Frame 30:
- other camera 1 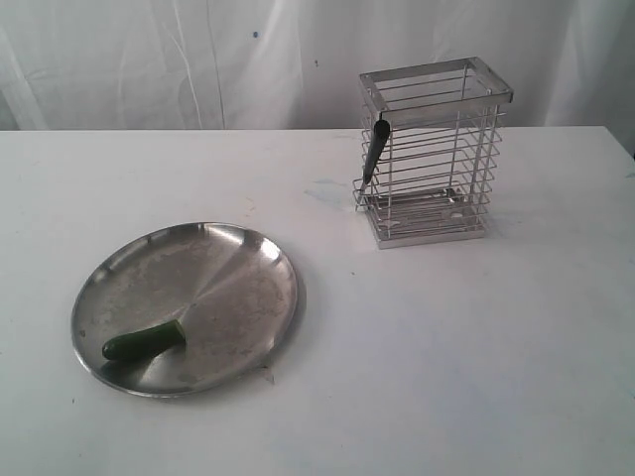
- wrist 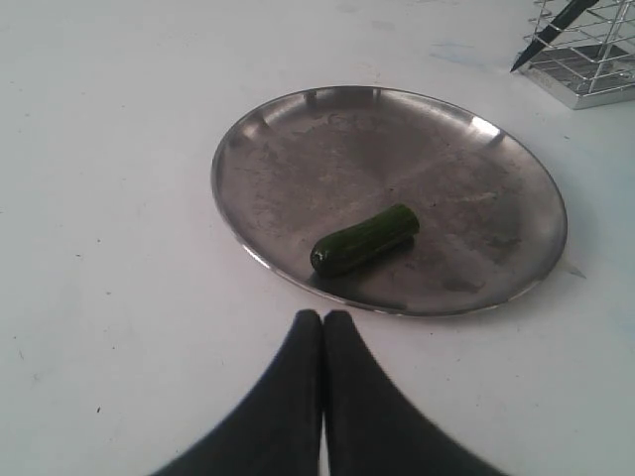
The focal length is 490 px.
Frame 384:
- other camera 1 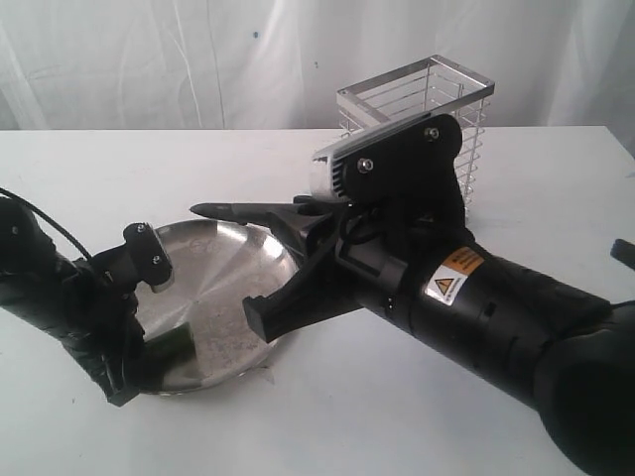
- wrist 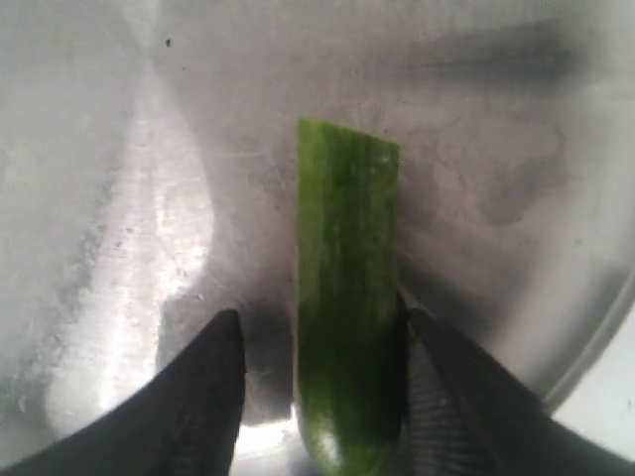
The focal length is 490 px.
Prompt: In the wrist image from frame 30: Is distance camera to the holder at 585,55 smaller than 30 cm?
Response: No.

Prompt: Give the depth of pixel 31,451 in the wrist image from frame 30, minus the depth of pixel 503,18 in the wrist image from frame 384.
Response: 10.6 cm.

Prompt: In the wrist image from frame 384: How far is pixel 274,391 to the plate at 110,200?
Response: 6.3 cm.

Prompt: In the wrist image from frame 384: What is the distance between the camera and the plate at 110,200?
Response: 12.5 cm.

